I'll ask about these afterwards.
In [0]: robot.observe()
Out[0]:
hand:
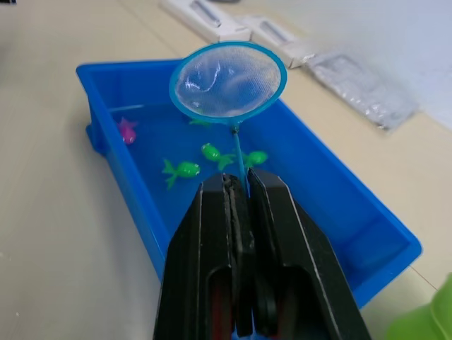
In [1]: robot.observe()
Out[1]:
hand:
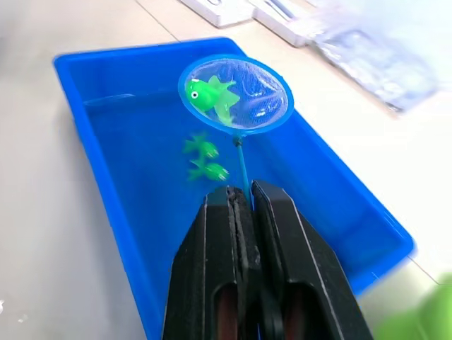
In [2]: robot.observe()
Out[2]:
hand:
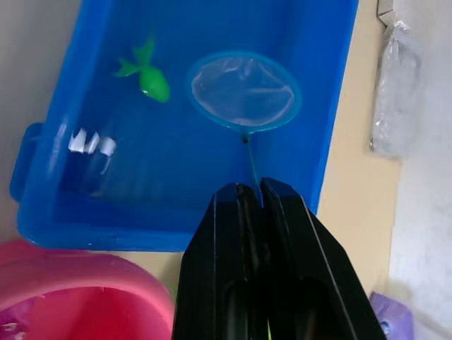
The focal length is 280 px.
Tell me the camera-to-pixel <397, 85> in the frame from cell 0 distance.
~0.587 metres
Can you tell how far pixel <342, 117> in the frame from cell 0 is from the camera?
~0.477 metres
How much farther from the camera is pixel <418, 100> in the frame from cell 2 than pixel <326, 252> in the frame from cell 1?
0.428 metres
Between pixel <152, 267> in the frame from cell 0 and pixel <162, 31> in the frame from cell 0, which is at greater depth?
Pixel <162, 31> in the frame from cell 0
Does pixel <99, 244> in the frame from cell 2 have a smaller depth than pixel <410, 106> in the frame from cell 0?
Yes
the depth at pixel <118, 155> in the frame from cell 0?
~0.220 metres
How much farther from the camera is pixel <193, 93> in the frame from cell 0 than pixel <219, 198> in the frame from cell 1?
0.099 metres
